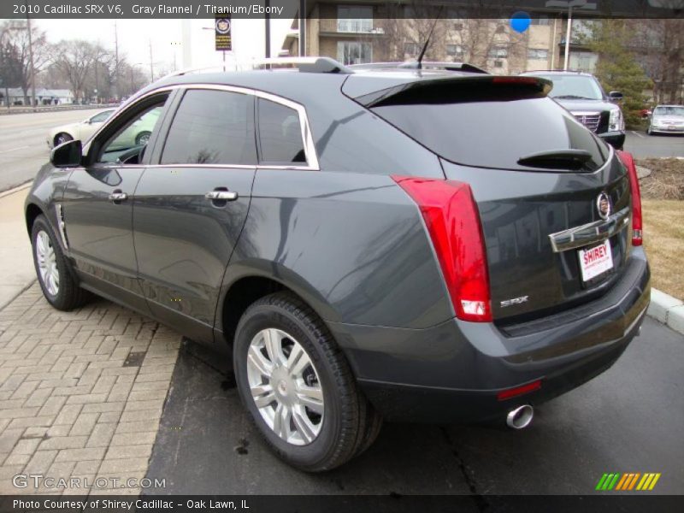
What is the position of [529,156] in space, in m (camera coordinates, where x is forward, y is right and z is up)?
(2.35, 0.76, 0.40)

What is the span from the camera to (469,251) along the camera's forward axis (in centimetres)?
207

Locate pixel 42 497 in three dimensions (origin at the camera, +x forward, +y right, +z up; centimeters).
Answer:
(251, -129, -103)

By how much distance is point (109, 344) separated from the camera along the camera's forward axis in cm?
405

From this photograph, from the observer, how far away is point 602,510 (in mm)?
2436

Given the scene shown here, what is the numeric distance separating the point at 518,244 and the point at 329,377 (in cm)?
91

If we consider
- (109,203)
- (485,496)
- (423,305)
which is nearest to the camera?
(423,305)

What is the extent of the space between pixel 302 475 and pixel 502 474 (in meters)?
0.92

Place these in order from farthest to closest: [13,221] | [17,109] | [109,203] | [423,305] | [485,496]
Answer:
[17,109] → [13,221] → [109,203] → [485,496] → [423,305]

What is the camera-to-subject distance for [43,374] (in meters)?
3.61

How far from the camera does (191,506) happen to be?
2479 millimetres

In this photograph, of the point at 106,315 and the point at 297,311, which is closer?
the point at 297,311

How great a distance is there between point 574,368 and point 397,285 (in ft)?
2.70

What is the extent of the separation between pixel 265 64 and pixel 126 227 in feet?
4.20

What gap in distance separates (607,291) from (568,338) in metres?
0.47

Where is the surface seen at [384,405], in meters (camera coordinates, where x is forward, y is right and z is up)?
(2.30, 0.17, -0.59)

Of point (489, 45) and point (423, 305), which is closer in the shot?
point (423, 305)

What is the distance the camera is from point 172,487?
257cm

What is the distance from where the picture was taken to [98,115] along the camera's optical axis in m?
18.0

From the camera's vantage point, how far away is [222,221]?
9.05ft

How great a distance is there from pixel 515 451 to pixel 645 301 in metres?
0.96

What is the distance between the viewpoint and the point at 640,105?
36250 millimetres

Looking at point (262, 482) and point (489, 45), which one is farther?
point (489, 45)
